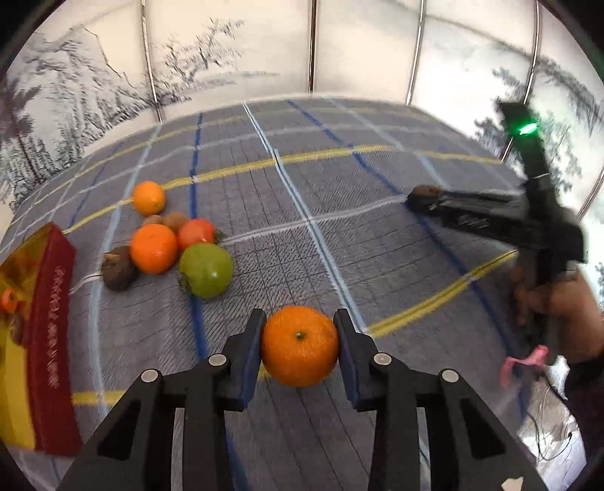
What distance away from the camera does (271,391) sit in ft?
0.40

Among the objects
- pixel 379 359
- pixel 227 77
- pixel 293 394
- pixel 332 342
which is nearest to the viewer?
pixel 379 359

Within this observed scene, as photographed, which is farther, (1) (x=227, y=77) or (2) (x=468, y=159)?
(1) (x=227, y=77)

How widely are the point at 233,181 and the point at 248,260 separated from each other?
4.51 inches

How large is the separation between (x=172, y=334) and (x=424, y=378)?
0.496ft

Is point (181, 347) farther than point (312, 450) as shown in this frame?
Yes

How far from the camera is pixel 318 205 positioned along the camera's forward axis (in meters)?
0.22

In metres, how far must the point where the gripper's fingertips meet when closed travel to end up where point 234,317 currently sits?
0.05

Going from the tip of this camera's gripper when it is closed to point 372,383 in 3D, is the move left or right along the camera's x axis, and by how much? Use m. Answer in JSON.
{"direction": "right", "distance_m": 0.025}

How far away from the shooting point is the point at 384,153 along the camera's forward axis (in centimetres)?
30.4

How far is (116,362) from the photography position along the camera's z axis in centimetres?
11.7

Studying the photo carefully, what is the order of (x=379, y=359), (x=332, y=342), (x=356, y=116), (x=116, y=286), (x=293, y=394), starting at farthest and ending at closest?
(x=356, y=116)
(x=116, y=286)
(x=293, y=394)
(x=332, y=342)
(x=379, y=359)

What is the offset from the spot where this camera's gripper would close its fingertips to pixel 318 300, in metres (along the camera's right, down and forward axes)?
(0.013, -0.004, 0.030)

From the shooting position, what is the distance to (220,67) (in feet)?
1.58

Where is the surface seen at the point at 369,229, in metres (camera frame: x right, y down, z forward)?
(0.062, -0.024, 0.203)

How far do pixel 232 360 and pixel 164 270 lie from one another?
0.12m

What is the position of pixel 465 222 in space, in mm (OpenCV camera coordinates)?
(119, -24, 135)

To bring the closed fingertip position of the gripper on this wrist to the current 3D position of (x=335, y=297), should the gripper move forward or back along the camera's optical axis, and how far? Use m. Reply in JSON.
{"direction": "forward", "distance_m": 0.031}

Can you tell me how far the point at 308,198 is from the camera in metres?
0.23

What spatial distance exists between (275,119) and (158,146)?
0.22 m

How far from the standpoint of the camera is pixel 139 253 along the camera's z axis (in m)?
0.15

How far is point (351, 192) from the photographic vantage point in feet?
0.78

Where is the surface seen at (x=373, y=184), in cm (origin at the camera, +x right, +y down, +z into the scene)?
(8.3, -8.2, 24.8)

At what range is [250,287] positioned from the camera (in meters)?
0.16

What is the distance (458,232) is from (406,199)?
2.69 inches

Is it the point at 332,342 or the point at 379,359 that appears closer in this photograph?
the point at 379,359

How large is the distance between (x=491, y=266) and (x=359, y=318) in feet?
0.54
